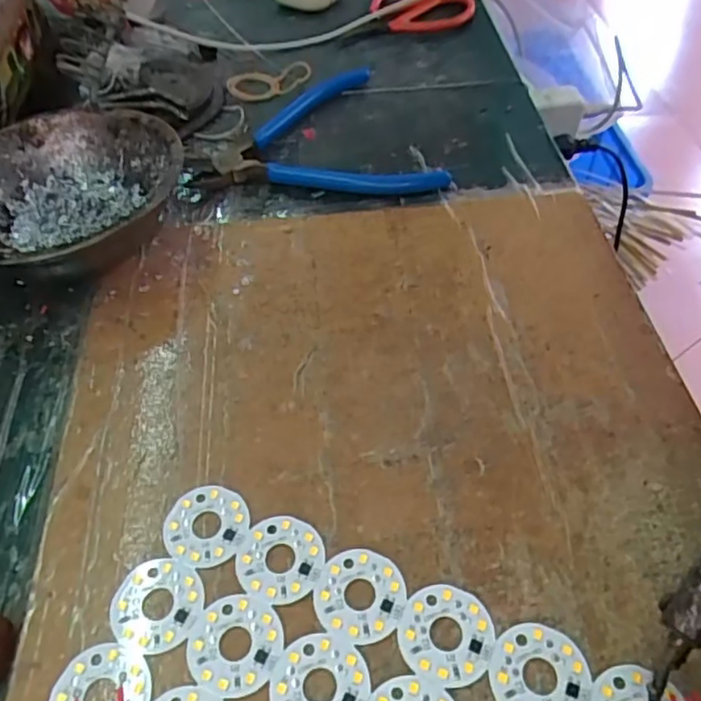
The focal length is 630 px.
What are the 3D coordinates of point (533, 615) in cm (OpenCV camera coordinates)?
(6.1, 8.8, 21.0)

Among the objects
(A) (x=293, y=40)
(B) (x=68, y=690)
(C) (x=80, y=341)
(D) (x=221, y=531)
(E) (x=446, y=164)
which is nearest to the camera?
(B) (x=68, y=690)

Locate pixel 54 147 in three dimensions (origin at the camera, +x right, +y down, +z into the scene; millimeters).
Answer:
(-165, -113, 353)

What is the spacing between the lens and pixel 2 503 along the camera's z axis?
24.5cm

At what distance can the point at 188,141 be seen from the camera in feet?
1.297

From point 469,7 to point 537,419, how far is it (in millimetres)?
384

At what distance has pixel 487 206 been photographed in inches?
13.63

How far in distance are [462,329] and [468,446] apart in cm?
6.2

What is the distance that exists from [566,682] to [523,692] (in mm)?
14

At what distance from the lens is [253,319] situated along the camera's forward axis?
296 millimetres

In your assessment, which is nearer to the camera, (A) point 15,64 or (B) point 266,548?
(B) point 266,548

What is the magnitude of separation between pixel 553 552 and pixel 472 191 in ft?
0.688

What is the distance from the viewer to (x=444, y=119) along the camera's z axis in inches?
16.02

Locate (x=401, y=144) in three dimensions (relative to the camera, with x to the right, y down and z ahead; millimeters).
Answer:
(32, -128, 392)

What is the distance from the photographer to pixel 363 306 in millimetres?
299

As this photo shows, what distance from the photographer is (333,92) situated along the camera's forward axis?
0.417 m

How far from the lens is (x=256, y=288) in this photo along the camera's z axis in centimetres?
30.7

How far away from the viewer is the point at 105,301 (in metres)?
0.305

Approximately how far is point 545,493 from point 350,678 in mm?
97

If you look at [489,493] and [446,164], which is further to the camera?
[446,164]

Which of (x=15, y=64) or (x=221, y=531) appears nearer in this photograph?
(x=221, y=531)

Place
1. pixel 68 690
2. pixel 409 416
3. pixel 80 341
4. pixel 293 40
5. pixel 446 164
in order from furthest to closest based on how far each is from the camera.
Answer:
pixel 293 40
pixel 446 164
pixel 80 341
pixel 409 416
pixel 68 690
